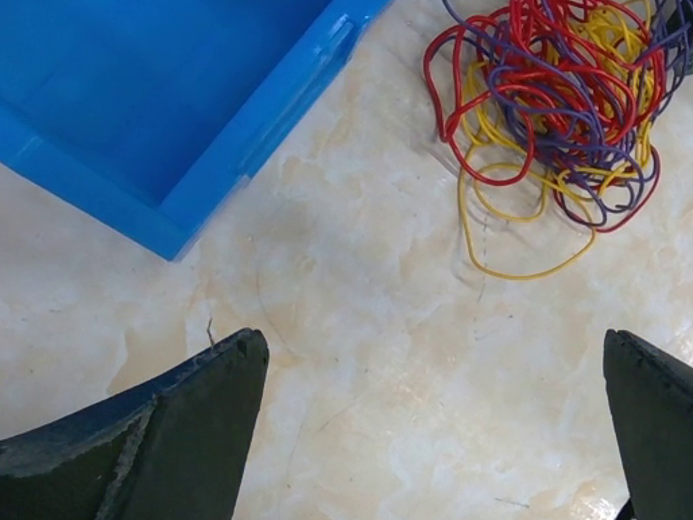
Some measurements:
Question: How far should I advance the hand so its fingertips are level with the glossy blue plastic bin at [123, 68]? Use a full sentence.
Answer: Depth-wise, along the approach, the glossy blue plastic bin at [123, 68] lies in front of the fingers by 142 millimeters.

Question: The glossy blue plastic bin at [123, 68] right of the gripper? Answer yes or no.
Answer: No.

